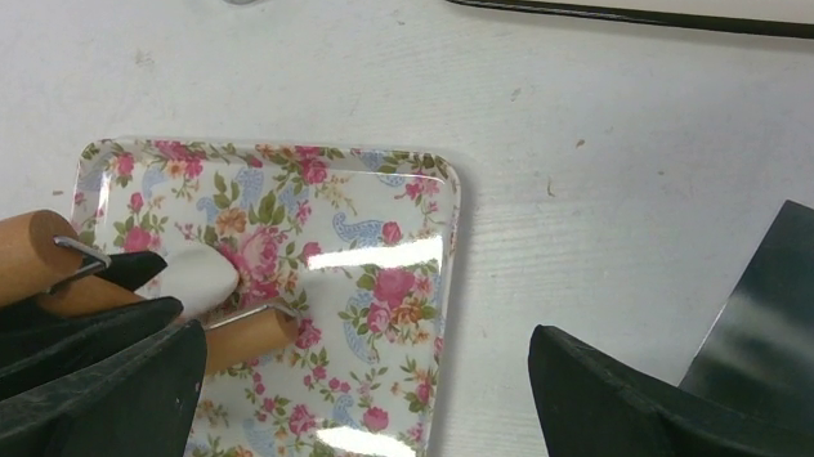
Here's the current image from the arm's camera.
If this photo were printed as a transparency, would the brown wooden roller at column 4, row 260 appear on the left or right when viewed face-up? left
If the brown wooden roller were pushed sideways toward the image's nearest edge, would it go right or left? left
